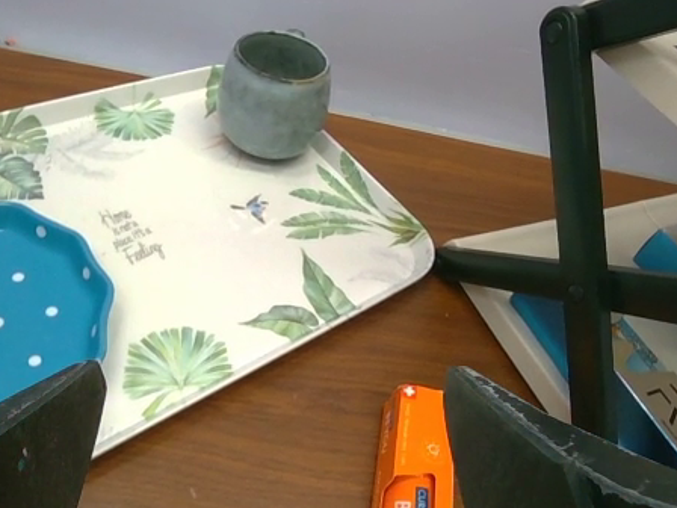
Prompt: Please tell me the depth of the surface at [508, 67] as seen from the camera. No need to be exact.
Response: Approx. 62 centimeters

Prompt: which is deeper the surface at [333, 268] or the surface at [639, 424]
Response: The surface at [333, 268]

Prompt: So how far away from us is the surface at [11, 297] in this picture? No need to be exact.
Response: Approx. 36 centimeters

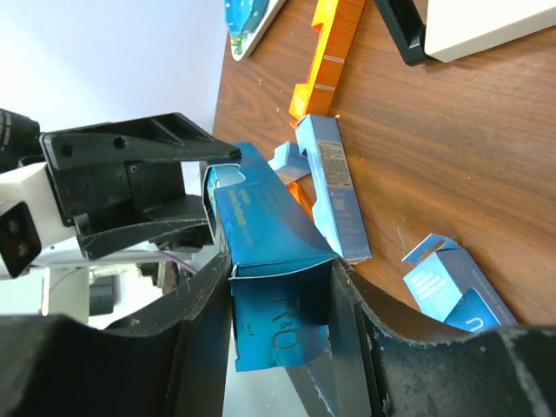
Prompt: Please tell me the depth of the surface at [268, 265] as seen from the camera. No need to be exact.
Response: Approx. 12 centimeters

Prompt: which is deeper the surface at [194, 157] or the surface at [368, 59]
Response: The surface at [368, 59]

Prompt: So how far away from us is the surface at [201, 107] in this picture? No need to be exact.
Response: Approx. 78 centimeters

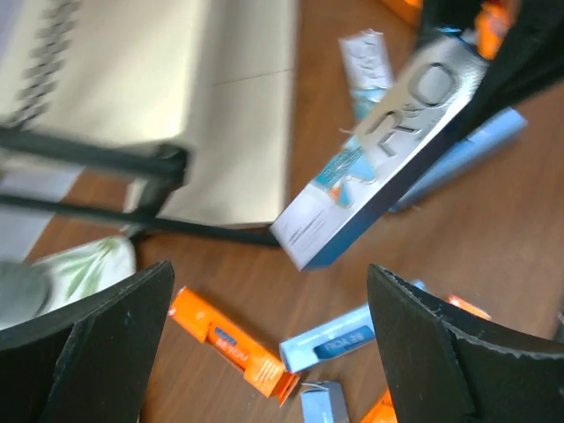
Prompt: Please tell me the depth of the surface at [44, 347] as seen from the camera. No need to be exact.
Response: Approx. 7 centimeters

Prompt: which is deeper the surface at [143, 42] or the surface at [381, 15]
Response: The surface at [381, 15]

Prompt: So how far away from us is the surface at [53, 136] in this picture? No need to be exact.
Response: Approx. 21 centimeters

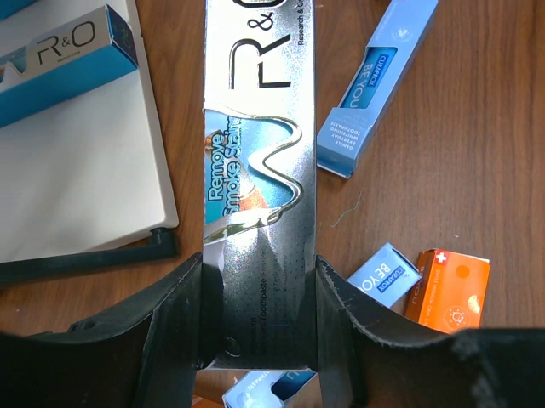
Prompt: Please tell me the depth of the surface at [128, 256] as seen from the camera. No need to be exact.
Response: Approx. 26 centimeters

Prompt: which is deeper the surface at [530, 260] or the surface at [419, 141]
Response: The surface at [419, 141]

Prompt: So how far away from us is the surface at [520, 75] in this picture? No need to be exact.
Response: Approx. 28 centimeters

